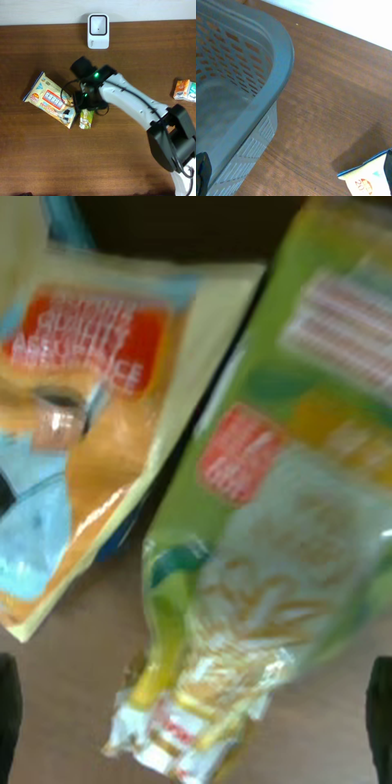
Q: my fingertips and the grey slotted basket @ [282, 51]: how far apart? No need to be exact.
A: approximately 111 mm
